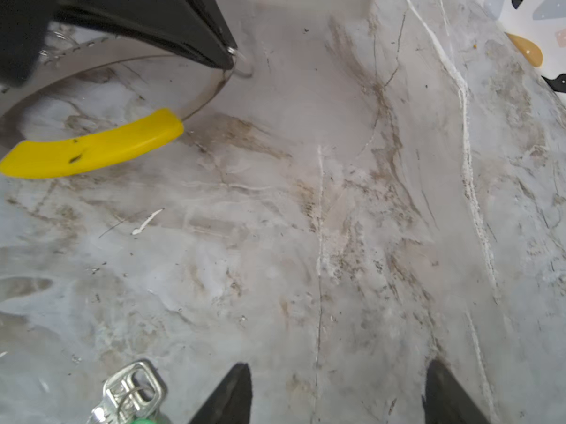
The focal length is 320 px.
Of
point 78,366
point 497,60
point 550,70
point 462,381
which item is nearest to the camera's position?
point 78,366

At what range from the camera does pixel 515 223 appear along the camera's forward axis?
0.815 feet

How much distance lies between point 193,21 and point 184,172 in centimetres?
10.2

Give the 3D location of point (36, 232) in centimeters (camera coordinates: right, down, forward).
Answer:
(-12.0, 0.9, 18.3)

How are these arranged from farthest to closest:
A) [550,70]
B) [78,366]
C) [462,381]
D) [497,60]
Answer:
1. [550,70]
2. [497,60]
3. [462,381]
4. [78,366]

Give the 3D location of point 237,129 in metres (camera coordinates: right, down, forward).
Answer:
(-0.028, -0.053, 0.219)

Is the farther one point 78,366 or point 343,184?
point 343,184

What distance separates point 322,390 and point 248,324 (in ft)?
0.184

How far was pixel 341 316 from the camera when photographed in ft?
0.655

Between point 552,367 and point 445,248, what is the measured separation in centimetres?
12.3

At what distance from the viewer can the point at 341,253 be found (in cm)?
21.0

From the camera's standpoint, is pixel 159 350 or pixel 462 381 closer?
pixel 159 350

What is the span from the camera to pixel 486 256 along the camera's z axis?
0.233 metres

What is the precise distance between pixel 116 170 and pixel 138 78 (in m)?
0.059

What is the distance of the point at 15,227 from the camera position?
0.596 ft

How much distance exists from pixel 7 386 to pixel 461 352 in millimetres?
249

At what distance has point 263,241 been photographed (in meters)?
0.202

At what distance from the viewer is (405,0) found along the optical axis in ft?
0.958

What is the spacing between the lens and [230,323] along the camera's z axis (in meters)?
0.187

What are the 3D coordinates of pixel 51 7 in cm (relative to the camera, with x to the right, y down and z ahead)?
(-5.0, -4.2, 7.7)

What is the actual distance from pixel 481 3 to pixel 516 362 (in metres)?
0.385

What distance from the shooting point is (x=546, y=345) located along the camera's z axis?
22.3cm

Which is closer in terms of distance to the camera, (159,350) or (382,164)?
(159,350)
